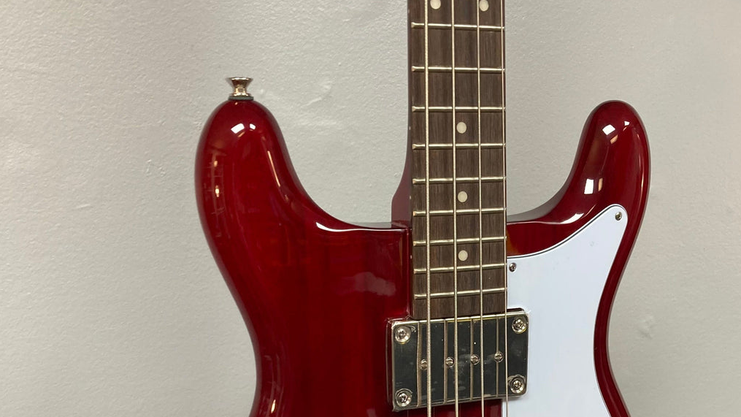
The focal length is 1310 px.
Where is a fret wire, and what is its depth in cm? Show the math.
Location: (461, 212)
Opposite edges: (414, 213), (504, 209)
Apparent size = sqrt((504 - 414)^2 + (213 - 209)^2) = 90 px
Real size ≈ 5.5 cm
Distance = focal length * real size / apparent size = 1310 * 5.5 / 90 = 80.1 cm
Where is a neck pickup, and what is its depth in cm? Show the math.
Location: (458, 358)
Opposite edges: (393, 369), (528, 348)
Apparent size = sqrt((528 - 393)^2 + (369 - 348)^2) = 137 px
Real size ≈ 8.4 cm
Distance = focal length * real size / apparent size = 1310 * 8.4 / 137 = 80.3 cm
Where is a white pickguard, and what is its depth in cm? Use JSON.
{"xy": [565, 352], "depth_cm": 84.4}
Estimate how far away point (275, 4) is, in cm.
89.7
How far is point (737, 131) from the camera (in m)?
1.057
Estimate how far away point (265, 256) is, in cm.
75.4
